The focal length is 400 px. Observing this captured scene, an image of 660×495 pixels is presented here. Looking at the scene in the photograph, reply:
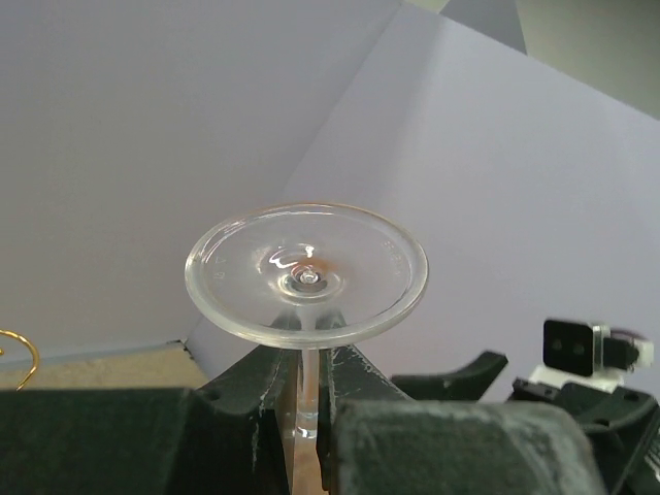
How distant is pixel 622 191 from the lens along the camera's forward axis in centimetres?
62.5

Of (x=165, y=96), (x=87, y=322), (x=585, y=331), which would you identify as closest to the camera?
(x=585, y=331)

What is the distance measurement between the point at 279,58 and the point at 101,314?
579mm

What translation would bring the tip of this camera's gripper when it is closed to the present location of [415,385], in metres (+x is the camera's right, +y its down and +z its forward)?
(0.065, 0.070, 0.134)

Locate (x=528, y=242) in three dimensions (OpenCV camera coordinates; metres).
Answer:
(0.329, -0.014, 0.680)

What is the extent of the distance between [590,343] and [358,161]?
0.62m

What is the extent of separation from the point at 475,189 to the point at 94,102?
61.5cm

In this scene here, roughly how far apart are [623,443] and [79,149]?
26.05 inches

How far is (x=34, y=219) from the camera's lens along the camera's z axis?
565 mm

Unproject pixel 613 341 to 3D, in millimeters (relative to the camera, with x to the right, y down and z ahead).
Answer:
(202, 66, 289)

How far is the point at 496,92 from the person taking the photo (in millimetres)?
721

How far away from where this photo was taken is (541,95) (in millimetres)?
686

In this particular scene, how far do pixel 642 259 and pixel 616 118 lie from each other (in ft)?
0.75

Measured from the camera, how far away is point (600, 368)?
28.9 centimetres

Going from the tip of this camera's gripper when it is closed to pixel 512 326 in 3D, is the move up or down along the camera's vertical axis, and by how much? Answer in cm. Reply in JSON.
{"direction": "down", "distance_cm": 10.3}

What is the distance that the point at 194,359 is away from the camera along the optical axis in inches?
38.69

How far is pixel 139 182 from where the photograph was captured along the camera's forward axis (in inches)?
25.58

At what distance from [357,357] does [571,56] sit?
2152mm

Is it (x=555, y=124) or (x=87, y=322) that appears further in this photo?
(x=87, y=322)

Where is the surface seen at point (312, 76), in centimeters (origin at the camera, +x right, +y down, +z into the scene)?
(-4.3, -34.1, 78.2)

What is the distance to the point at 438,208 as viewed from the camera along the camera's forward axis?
753 millimetres

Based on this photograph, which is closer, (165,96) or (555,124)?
(165,96)

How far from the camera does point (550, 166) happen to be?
26.50 inches

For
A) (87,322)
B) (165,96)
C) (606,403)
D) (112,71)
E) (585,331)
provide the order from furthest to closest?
(87,322) → (165,96) → (112,71) → (585,331) → (606,403)

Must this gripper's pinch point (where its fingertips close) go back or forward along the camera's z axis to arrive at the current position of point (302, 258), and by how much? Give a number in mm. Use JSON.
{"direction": "back", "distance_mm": 27}

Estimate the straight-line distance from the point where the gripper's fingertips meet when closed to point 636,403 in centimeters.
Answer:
21.5
